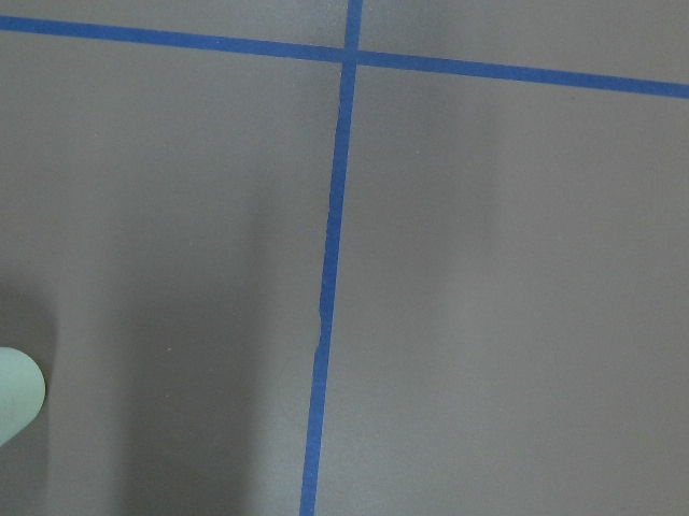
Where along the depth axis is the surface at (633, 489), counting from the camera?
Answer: about 13.7 inches
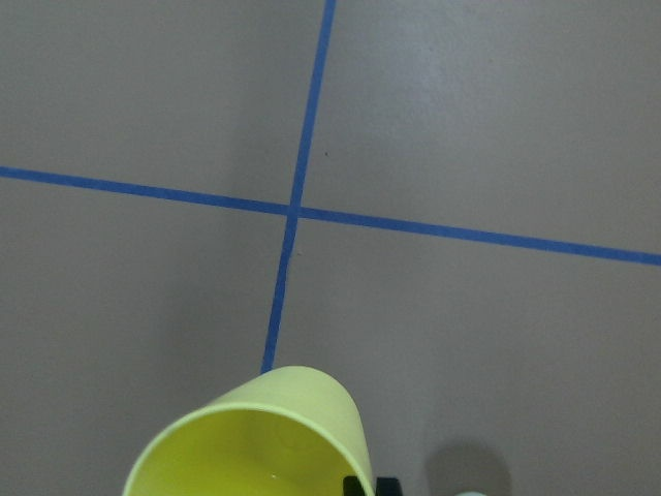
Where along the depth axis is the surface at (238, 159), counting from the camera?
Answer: about 17.2 inches
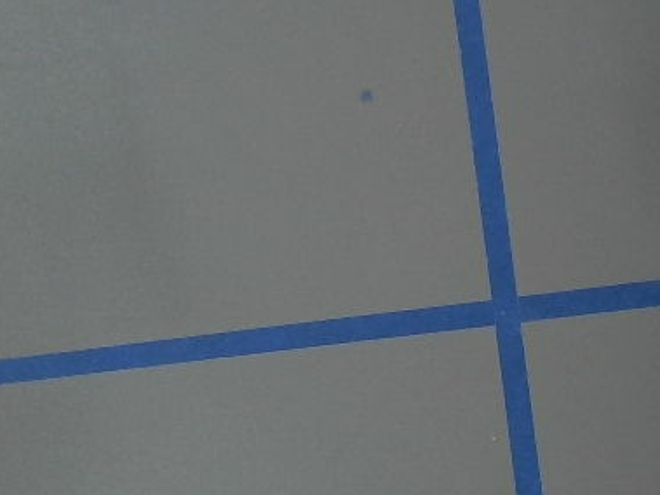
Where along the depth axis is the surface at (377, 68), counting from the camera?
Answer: about 12.8 inches
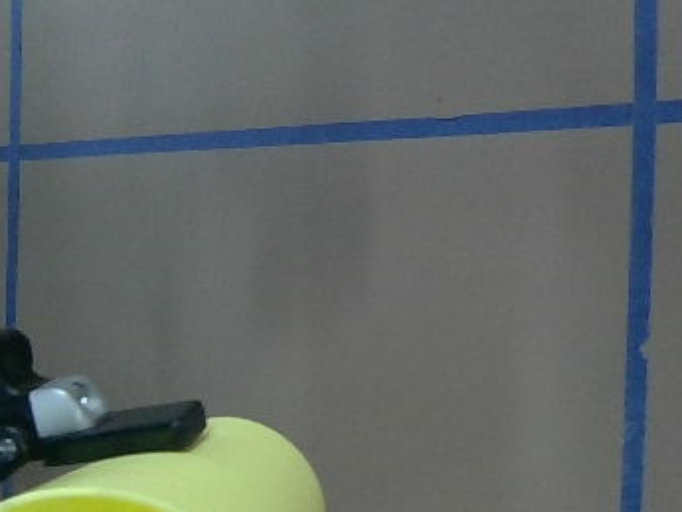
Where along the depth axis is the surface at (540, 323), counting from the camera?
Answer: about 16.5 inches
